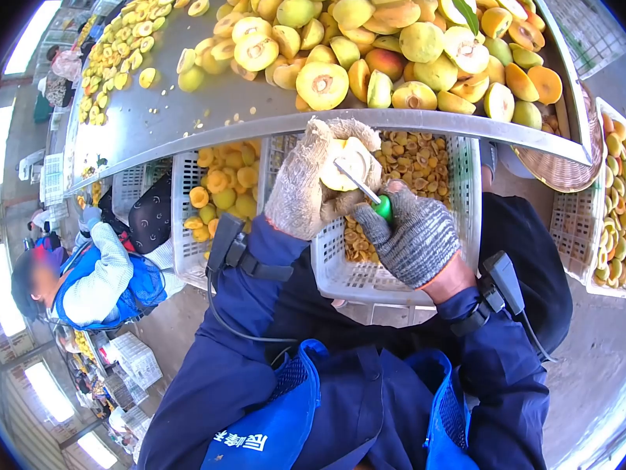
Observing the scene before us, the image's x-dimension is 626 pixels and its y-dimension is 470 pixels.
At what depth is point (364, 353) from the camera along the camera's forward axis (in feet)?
0.943

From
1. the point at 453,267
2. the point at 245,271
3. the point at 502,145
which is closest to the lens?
the point at 453,267

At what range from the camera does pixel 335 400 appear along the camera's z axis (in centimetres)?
21.8

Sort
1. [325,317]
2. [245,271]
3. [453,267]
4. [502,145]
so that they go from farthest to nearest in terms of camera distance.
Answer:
1. [502,145]
2. [325,317]
3. [245,271]
4. [453,267]

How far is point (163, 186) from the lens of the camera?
2.213ft

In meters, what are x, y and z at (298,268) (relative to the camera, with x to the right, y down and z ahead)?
(-0.025, 0.059, 0.430)

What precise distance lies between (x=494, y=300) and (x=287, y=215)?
0.236m

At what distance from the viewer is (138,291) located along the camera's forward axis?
726 millimetres

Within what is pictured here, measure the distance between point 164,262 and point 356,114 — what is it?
32.73 inches

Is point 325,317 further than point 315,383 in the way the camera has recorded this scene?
Yes

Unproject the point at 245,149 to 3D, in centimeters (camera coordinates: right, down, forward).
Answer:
(-18.8, -23.9, 62.4)

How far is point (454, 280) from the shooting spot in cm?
21.7

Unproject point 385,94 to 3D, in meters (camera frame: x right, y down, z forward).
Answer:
(0.091, -0.182, 0.262)

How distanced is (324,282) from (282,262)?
28.2 cm

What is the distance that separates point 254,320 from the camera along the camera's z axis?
0.988ft

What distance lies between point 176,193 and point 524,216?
942mm

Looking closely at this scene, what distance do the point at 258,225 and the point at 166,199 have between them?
605 millimetres

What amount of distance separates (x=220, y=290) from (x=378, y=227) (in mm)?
225

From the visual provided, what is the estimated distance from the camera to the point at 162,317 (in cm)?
135.6

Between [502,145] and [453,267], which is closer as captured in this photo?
[453,267]

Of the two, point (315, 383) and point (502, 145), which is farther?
point (502, 145)

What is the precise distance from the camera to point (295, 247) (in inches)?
11.13

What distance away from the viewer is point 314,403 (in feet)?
0.648
